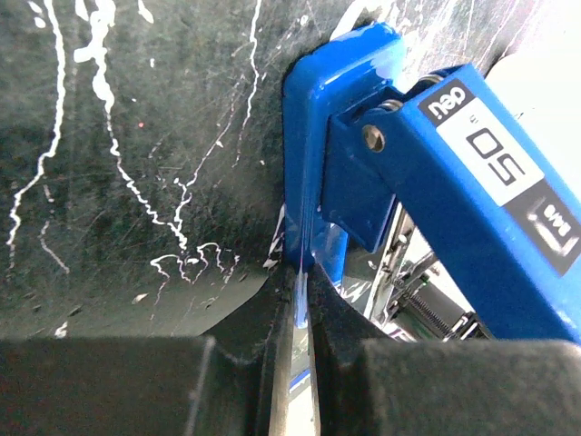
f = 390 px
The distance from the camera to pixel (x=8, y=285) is 67 millimetres.
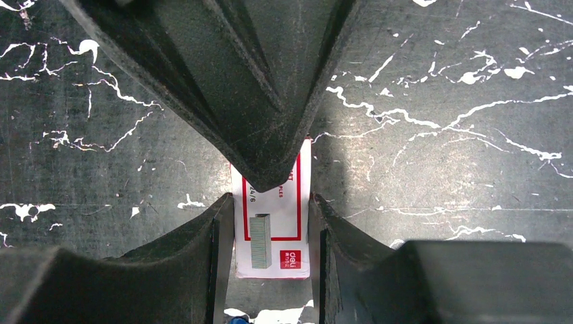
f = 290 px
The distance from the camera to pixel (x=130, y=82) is 166 millimetres.
